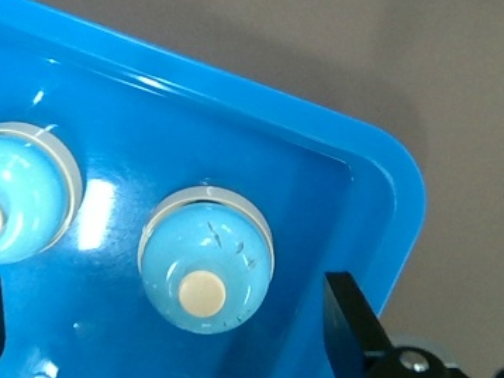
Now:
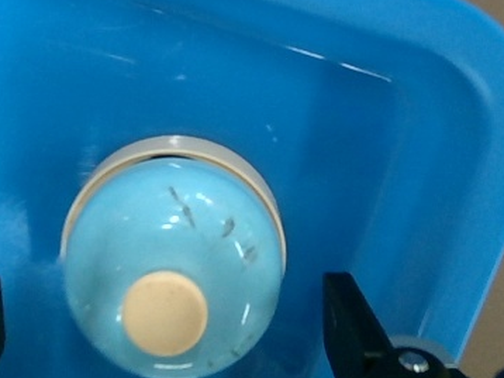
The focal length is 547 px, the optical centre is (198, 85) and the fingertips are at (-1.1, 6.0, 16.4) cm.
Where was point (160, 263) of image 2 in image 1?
[200, 265]
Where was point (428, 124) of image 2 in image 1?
[364, 191]
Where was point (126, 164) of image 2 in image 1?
[181, 204]
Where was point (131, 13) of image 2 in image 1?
[188, 115]
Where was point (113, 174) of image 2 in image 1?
[173, 210]
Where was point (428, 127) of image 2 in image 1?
[364, 193]
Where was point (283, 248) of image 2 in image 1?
[273, 259]
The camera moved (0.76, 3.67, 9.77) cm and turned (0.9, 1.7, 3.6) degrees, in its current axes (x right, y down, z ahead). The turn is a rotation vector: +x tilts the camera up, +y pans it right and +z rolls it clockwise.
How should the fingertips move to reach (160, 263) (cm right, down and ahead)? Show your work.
In image 1: (200, 265)
Lens distortion: small
Without the rotation = (200, 265) rotated by (-0.9, -1.7, -3.6) degrees = (195, 275)
Shift in x = 195 − 160 = 35 px
Pixels from centre = 195 − 198 = -3 px
Depth = (focal length × move right − pixels from centre × move ahead) ÷ shift = (547 × 0.76 − (-3) × 9.77) ÷ 35 = (415.72 − (-29.31)) ÷ 35 = 445.03 ÷ 35 = 12.7 cm
Right of the camera = (x − centre x) × depth ÷ focal length = (160 − 198) × 12.7 ÷ 547 = -0.9 cm
Down from the camera = (y − centre y) × depth ÷ focal length = (263 − 85) × 12.7 ÷ 547 = 4.1 cm
From the fingertips = (right, down, depth) − fingertips = (-0.9, 4.1, 12.7) − (-1.1, 6.0, 16.4) = (0.2, -1.9, -3.7) cm
If I closed now, would that point be between the fingertips? no
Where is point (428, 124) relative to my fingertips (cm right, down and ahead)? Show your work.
In image 1: (364, 191)
Lens distortion: small
Without the rotation = (364, 191) rotated by (-0.9, -1.7, -3.6) degrees = (353, 189)
Shift in x = 353 − 428 = -75 px
Pixels from centre = 353 − 198 = 155 px
Depth = (focal length × move right − pixels from centre × move ahead) ÷ shift = (547 × 0.76 − 155 × 9.77) ÷ (-75) = (415.72 − 1514.35) ÷ (-75) = -1098.63 ÷ (-75) = 14.6 cm
Right of the camera = (x − centre x) × depth ÷ focal length = (428 − 198) × 14.6 ÷ 547 = 6.1 cm
Down from the camera = (y − centre y) × depth ÷ focal length = (124 − 85) × 14.6 ÷ 547 = 1.0 cm
From the fingertips = (right, down, depth) − fingertips = (6.1, 1.0, 14.6) − (-1.1, 6.0, 16.4) = (7.2, -5.0, -1.8) cm
If I closed now, would that point be between the fingertips? no
